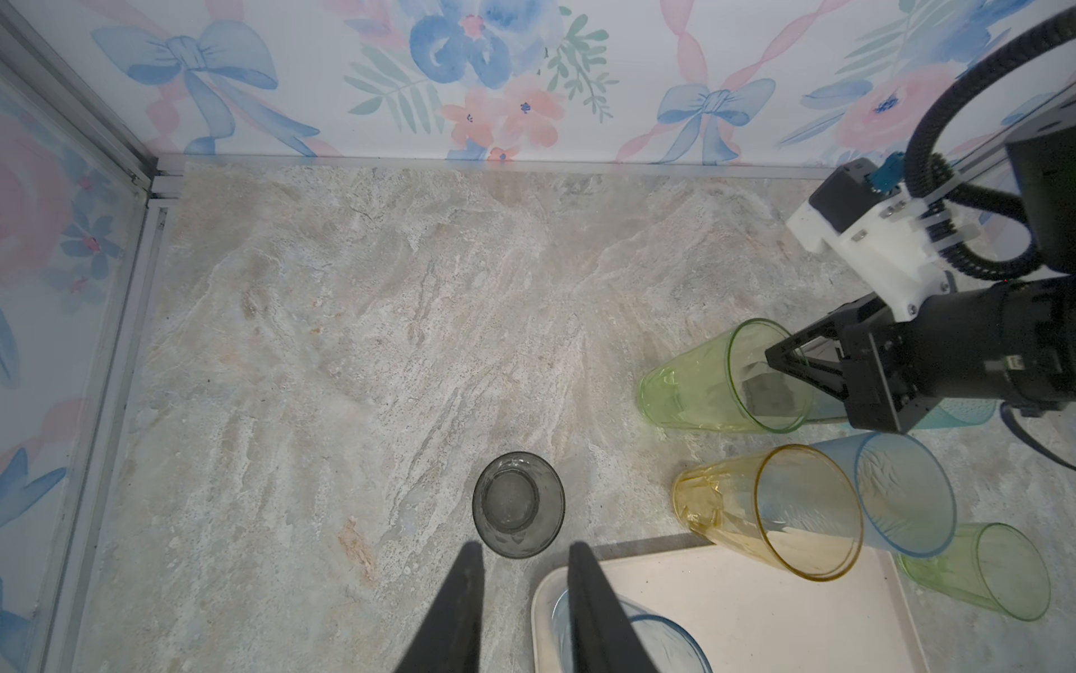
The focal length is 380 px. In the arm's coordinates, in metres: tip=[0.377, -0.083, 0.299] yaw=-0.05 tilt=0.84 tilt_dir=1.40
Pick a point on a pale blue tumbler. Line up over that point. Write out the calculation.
Pale blue tumbler: pixel (917, 520)
Spot straight below the gripper: (488, 512)
Error right in the image ≈ 0.332 m
Error up in the image ≈ -0.003 m
Image right, in the arm's axes = (cos(yaw), sin(yaw)) = (cos(-0.05), sin(-0.05)) = (0.999, -0.050)
Image up, in the arm's axes = (-sin(yaw), cos(yaw)) = (0.050, 0.999)
Move = error right × image right + error up × image up = 0.332 × (0.999, -0.050) + (-0.003) × (0.050, 0.999) = (0.332, -0.020) m
Goal = tip + move = (0.377, -0.083) + (0.332, -0.020) = (0.709, -0.103) m
Length of the move = √(0.332² + (-0.020)²) = 0.333 m
Lined up already (within 0.02 m)? 0.333 ≥ 0.02, so no
